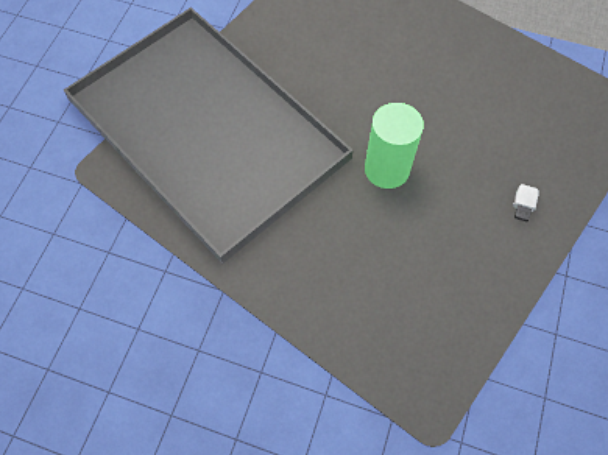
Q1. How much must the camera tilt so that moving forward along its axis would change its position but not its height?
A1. 64 deg

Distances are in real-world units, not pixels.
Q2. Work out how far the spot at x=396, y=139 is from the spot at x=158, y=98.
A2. 25 cm

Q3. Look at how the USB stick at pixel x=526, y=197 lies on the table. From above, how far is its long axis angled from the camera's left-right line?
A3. 71 deg

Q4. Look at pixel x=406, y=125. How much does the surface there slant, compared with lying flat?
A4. 0 deg

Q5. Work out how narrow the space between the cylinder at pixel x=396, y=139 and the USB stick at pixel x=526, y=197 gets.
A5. 10 cm

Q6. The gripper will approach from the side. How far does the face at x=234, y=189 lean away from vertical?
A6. 90 deg

